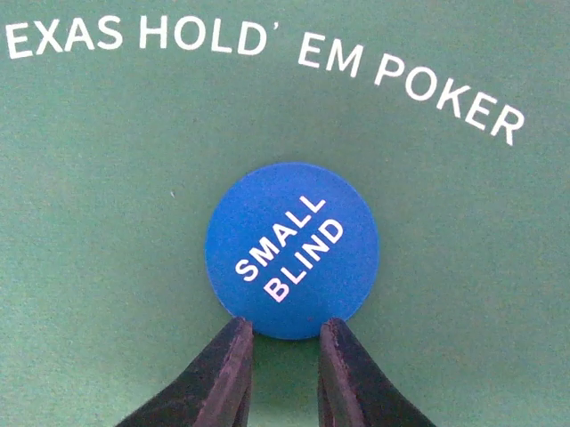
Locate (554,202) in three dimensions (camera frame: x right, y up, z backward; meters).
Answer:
(0.079, 0.003, -0.101)

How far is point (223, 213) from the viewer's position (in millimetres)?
95

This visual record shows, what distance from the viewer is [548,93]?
0.10m

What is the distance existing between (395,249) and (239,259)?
0.04 metres

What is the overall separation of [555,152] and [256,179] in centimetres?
8.9

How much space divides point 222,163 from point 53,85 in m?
0.05

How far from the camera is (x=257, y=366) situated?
0.10 m

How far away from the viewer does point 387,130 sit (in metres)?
0.10

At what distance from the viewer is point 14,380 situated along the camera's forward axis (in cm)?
9.5

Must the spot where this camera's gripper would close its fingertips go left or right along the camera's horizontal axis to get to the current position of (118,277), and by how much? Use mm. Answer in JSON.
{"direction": "left", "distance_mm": 48}

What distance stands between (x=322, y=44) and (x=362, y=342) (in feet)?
0.29

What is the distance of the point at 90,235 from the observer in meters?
0.10

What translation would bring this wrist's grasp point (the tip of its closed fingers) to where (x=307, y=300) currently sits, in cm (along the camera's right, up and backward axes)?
(0.5, 1.0, 0.1)

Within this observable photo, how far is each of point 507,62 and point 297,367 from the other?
0.11 metres

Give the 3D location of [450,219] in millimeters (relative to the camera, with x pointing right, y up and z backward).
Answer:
(48, -2, -100)

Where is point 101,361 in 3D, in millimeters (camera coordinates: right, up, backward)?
(-51, -41, -96)

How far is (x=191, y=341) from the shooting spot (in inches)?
3.80

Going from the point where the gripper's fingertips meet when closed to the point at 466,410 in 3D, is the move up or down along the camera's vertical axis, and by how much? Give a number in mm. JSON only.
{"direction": "down", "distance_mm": 22}

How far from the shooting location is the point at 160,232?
99mm

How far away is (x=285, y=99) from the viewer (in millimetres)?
102

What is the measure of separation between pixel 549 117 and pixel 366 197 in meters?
0.06

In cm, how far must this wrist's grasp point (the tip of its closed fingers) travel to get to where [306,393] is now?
1.7
